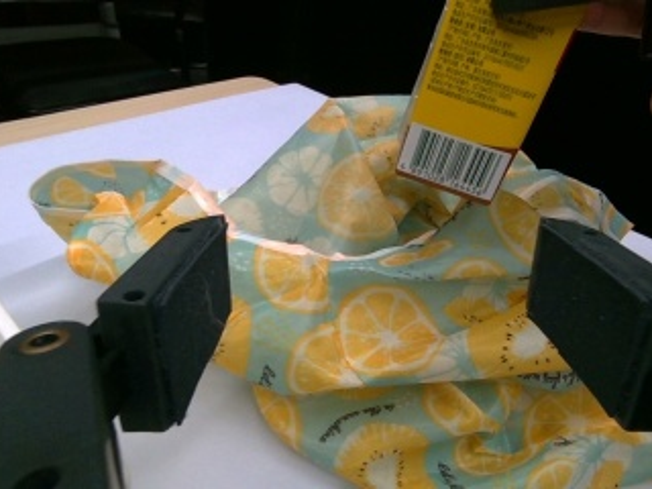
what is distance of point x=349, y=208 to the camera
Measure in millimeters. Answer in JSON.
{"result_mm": 224}
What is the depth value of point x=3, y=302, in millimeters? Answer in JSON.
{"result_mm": 247}
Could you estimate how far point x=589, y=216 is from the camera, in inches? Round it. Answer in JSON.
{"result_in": 10}
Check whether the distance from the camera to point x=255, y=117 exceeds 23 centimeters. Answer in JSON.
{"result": true}
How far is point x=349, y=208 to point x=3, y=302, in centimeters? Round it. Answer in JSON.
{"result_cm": 19}
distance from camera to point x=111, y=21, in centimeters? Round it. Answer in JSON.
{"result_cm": 154}
